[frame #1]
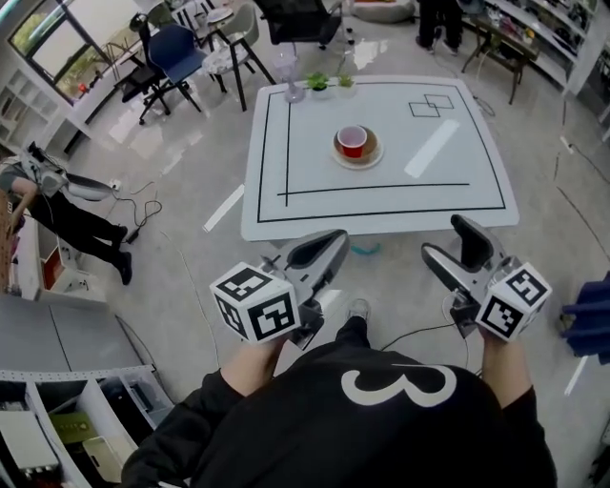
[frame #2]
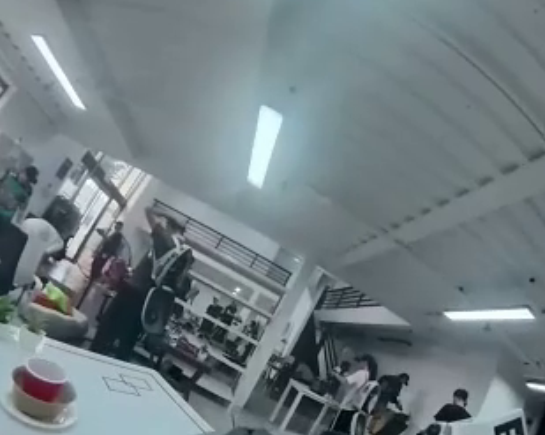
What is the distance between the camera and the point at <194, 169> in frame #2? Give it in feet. approx. 13 ft
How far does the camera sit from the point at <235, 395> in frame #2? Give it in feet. approx. 11 ft
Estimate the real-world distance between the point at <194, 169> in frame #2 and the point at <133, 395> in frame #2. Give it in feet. approx. 13 ft
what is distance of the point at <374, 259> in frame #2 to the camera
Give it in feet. approx. 12 ft
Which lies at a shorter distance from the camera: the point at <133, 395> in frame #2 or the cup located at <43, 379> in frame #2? the cup located at <43, 379> in frame #2
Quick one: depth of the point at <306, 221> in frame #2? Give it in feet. approx. 13 ft
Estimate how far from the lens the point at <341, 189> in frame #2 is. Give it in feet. approx. 10 ft
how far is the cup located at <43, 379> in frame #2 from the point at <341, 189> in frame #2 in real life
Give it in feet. approx. 10 ft
